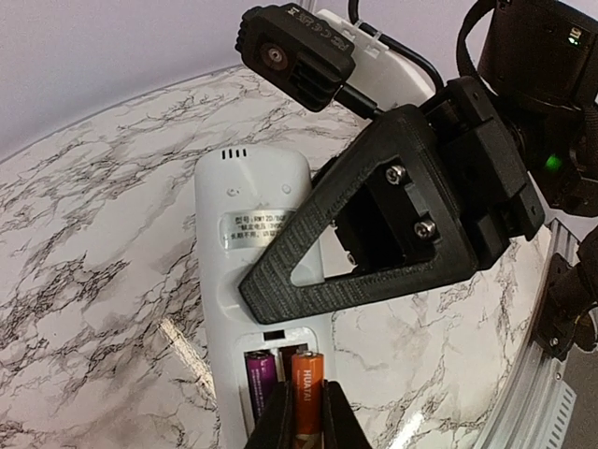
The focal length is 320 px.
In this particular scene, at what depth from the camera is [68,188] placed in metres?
0.337

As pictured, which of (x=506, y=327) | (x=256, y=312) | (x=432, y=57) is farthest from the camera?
(x=432, y=57)

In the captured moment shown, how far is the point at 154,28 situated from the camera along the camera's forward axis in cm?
44.6

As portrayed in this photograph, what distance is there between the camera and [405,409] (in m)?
0.253

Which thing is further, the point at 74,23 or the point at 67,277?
the point at 74,23

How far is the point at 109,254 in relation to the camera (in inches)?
11.62

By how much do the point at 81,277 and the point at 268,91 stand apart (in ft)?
1.492

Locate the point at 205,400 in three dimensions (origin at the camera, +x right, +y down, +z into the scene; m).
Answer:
(-0.084, 0.142, 0.231)

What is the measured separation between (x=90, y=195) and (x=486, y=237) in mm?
417

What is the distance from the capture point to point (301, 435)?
0.275ft

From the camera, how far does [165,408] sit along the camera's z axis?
219mm

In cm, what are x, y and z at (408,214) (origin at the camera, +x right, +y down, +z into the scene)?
(3.6, -0.6, 10.4)

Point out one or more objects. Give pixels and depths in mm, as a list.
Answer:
- orange battery (307,377): 90 mm
- dark battery (259,383): 94 mm
- white remote control (245,245): 100 mm

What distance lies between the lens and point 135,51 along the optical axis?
0.451 meters

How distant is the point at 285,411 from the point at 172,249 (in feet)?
0.915

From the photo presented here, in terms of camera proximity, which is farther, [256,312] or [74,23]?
[74,23]

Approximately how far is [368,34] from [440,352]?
29.9 centimetres

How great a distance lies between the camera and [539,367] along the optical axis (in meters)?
0.295
